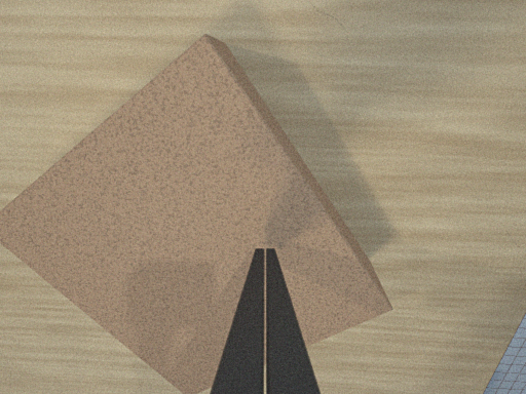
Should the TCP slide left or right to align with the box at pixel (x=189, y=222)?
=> left
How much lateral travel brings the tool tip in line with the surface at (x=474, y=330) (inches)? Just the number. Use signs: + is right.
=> 6.4
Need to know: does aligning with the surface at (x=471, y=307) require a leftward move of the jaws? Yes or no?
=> No.
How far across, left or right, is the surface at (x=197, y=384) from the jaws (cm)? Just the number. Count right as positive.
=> -4.5
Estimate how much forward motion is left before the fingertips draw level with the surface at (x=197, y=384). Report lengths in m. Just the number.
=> 0.016
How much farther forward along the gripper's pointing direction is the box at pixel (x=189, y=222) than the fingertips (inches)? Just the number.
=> 0.5
